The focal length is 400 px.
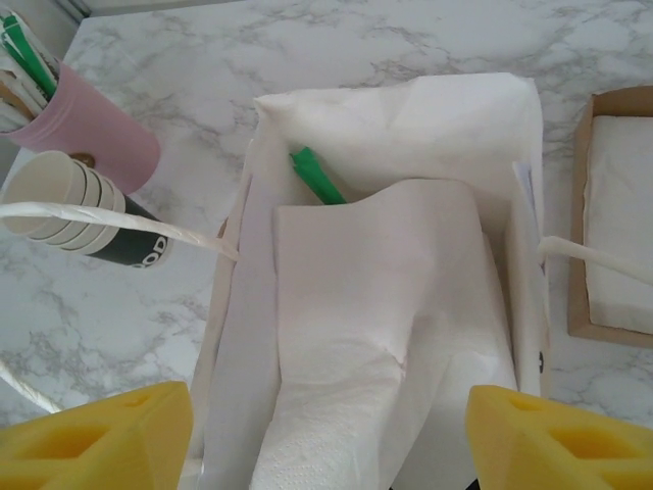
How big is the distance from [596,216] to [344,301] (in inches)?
10.99

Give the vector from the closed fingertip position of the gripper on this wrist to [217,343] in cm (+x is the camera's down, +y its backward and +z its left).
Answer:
(0.0, -5.9, 4.2)

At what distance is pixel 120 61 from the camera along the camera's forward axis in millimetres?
667

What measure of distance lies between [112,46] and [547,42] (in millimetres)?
673

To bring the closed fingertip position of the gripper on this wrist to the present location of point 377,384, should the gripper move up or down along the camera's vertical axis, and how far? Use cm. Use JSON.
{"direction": "down", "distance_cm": 2.2}

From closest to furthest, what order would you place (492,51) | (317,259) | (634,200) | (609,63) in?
(317,259) → (634,200) → (609,63) → (492,51)

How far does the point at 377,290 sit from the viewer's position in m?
0.18

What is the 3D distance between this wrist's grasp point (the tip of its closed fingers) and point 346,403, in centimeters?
7.8

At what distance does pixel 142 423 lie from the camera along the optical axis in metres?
0.07

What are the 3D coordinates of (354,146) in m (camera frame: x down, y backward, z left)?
(-0.048, -0.190, -0.013)

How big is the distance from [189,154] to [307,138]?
40.6 centimetres

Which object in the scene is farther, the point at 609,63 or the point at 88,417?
the point at 609,63

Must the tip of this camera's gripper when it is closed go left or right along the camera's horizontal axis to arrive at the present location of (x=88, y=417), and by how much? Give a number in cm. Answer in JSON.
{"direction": "left", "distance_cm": 4.4}

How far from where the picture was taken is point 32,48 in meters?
0.39

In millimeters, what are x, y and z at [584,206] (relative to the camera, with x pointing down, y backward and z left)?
(-36, -348, -226)

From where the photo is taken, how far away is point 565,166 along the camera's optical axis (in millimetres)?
387

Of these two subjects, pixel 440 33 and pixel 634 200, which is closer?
pixel 634 200

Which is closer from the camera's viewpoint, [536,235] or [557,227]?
[536,235]

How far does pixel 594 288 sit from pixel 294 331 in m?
0.27

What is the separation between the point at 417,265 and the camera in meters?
0.18

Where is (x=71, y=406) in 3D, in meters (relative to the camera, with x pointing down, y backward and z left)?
(0.190, -0.476, 0.304)

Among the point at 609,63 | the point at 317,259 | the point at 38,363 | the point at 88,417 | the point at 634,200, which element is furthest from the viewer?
the point at 38,363

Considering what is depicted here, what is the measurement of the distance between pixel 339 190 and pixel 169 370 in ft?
1.08

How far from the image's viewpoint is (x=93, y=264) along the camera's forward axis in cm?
53.8

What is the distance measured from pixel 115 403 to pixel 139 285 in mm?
466

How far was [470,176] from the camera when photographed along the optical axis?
19.8 centimetres

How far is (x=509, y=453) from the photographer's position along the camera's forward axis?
0.07 metres
